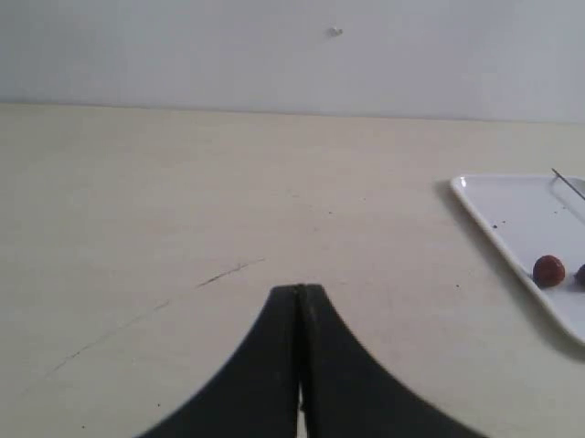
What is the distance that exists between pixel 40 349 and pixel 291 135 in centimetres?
41.1

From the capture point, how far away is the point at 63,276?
0.370 m

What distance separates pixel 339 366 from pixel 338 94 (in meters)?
0.636

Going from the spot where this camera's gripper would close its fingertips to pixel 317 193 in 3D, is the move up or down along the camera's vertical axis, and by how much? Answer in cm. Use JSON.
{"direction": "up", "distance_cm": 3.7}

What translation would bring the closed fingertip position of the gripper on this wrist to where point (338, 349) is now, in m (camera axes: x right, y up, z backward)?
(0.007, 0.004, 0.037)

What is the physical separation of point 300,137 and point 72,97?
32.9cm

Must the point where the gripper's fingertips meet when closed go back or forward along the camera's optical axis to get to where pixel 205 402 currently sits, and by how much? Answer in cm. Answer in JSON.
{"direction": "back", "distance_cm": 5.2}

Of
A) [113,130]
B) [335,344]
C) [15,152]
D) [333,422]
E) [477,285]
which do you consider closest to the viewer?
[333,422]

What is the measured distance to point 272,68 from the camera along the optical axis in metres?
0.647

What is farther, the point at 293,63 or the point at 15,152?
the point at 293,63

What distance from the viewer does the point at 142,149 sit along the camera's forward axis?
1.844ft

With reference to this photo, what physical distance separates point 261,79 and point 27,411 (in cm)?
50.1

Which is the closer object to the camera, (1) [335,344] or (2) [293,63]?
(1) [335,344]

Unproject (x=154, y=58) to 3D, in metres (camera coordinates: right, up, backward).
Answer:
(-0.187, 0.193, -0.623)

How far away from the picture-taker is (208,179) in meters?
0.514

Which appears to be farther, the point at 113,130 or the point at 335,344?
the point at 113,130

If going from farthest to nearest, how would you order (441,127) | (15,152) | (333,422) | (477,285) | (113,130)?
(441,127) > (113,130) > (15,152) > (477,285) > (333,422)

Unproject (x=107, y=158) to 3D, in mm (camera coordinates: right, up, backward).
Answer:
(-218, 48, -536)

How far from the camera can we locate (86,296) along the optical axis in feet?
1.161

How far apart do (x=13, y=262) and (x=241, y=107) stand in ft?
1.276

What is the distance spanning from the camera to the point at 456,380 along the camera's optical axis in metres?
0.317

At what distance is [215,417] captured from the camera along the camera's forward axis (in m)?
0.063

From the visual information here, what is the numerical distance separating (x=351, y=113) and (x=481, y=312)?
406mm

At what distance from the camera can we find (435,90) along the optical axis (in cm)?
69.4

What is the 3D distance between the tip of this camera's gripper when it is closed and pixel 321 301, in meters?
0.018

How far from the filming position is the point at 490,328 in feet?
1.177

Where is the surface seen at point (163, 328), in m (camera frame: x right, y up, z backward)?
(-0.094, -0.096, -0.334)
